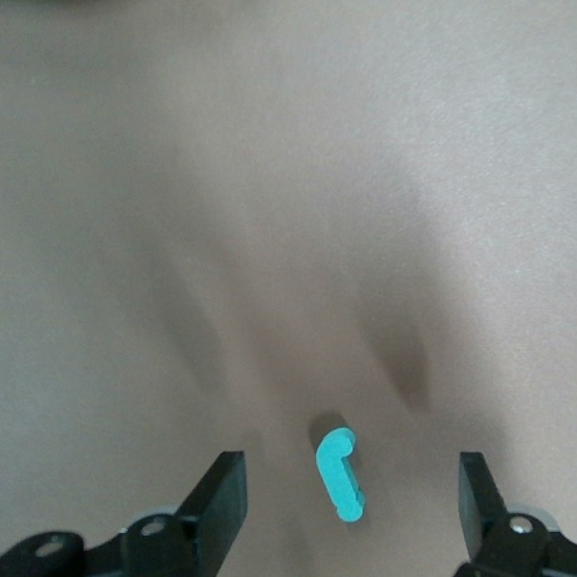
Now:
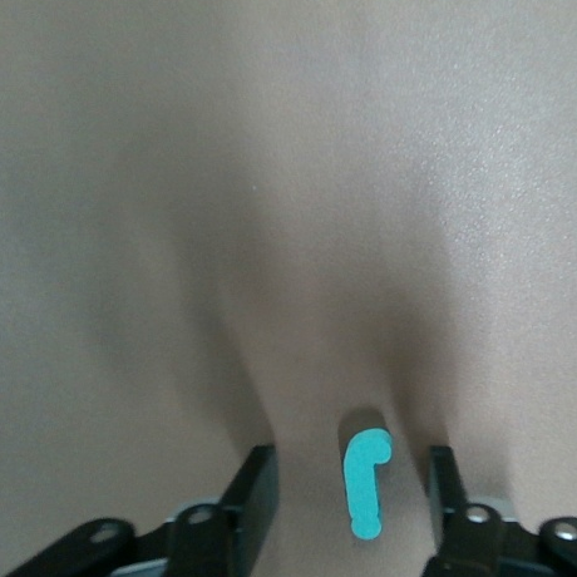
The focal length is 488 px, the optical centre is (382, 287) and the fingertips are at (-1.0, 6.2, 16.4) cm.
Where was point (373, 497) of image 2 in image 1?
[350, 485]
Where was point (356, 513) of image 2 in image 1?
[339, 501]
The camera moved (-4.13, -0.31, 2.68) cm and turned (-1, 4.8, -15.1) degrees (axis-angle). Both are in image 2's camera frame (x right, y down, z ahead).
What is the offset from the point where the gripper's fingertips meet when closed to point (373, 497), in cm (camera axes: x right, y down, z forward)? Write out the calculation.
In image 1: (350, 485)
Lens distortion: small
Corrected for the turn = (350, 485) rotated by (1, -4.8, 15.1) degrees = (259, 457)
Disparity in x = 259 - 373 = -114 px
Pixels from centre = 259 - 382 = -123 px
Depth = (focal length · move right - pixels from centre · move ahead) / disparity = (488 · (-4.13) - (-123) · 2.68) / (-114) = (-2015.44 - (-329.64)) / (-114) = -1685.8 / (-114) = 14.8 cm
Right of the camera = (x - centre x) · depth / focal length = (373 - 382) · 14.8 / 488 = -0.3 cm
Down from the camera = (y - centre y) · depth / focal length = (497 - 287) · 14.8 / 488 = 6.4 cm
Offset = (right, down, depth) - fingertips = (-0.3, 6.4, 14.8) - (-1.0, 6.2, 16.4) = (0.7, 0.2, -1.6) cm
If I closed now, would that point be between the fingertips? yes
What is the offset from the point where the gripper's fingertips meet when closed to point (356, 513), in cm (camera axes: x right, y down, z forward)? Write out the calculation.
In image 1: (339, 501)
Lens distortion: small
Corrected for the turn = (339, 501) rotated by (1, -4.8, 15.1) degrees = (244, 470)
Disparity in x = 244 - 356 = -112 px
Pixels from centre = 244 - 382 = -138 px
Depth = (focal length · move right - pixels from centre · move ahead) / disparity = (488 · (-4.13) - (-138) · 2.68) / (-112) = (-2015.44 - (-369.84)) / (-112) = -1645.6 / (-112) = 14.7 cm
Right of the camera = (x - centre x) · depth / focal length = (356 - 382) · 14.7 / 488 = -0.8 cm
Down from the camera = (y - centre y) · depth / focal length = (513 - 287) · 14.7 / 488 = 6.8 cm
Offset = (right, down, depth) - fingertips = (-0.8, 6.8, 14.7) - (-1.0, 6.2, 16.4) = (0.2, 0.6, -1.7) cm
If I closed now, would that point be between the fingertips? yes
